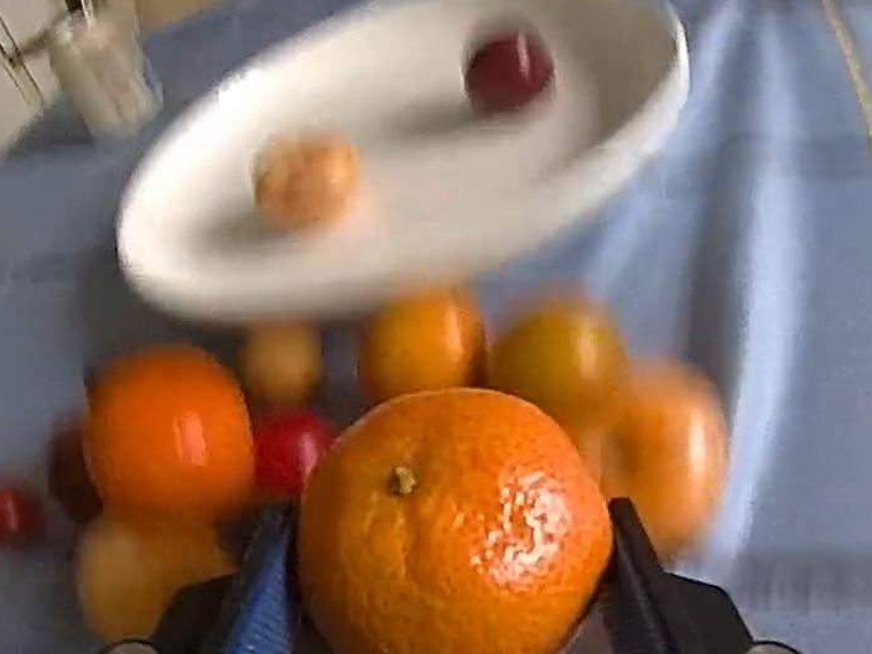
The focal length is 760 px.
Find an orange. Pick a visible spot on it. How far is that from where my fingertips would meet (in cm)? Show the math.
Where the fingertips would meet: pixel (453, 540), depth ≈ 12.9 cm
Orange: pixel (452, 535), depth ≈ 9.5 cm
Ahead = object depth - fingertip depth = 9.5 - 12.9 = -3.4 cm
Right of the fingertips ≈ 0.0 cm
Down from the fingertips ≈ -1.0 cm
Straight-line distance = sqrt(ahead^2 + right^2 + down^2) = sqrt((-3.4)^2 + 0.0^2 + (-1.0)^2) = 3.5 cm
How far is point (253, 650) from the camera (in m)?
0.08
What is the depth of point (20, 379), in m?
0.32
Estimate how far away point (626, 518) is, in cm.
11.0
